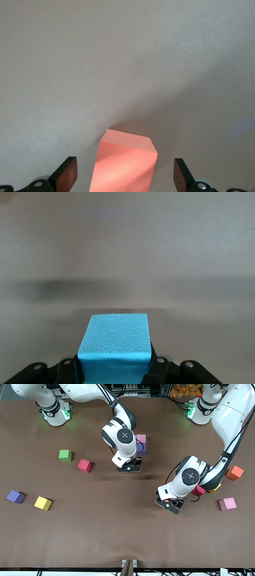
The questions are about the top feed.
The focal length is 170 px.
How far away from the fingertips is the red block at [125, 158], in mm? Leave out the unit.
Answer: 8
